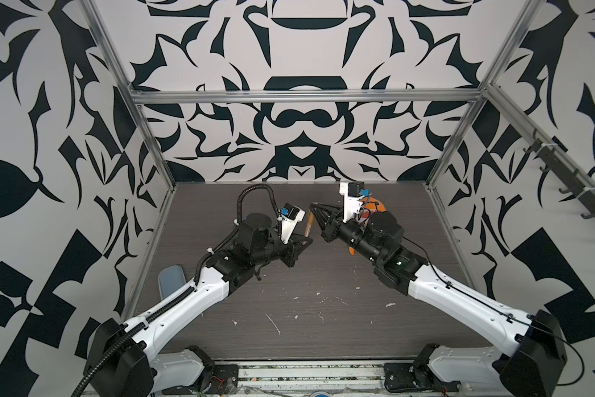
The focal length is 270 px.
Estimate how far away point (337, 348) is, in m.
0.806
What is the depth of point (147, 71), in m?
0.910
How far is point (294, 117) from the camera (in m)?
1.049
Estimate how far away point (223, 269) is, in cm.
55.6
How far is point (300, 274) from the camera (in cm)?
95.8
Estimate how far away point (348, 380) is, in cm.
76.4
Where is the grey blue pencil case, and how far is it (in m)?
(167, 275), 0.924 m
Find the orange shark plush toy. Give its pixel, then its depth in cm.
(371, 205), 104.3 cm
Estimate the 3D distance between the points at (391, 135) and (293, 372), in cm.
92.5
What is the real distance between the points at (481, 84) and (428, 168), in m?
0.380
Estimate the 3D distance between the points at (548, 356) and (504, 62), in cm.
86.0
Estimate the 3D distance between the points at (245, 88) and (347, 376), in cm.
96.3
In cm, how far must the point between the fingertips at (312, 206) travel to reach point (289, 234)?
10.2
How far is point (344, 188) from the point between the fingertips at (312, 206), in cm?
11.5
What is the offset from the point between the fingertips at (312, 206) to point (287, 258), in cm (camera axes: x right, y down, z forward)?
-6.4, 12.7, -3.3
